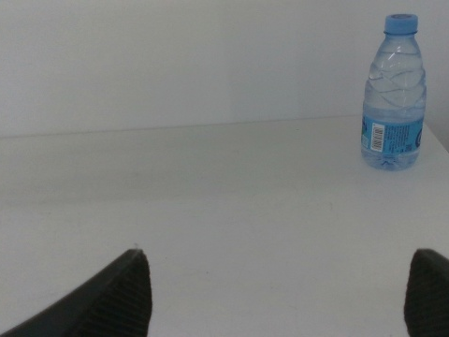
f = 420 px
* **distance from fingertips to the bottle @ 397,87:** 36 centimeters
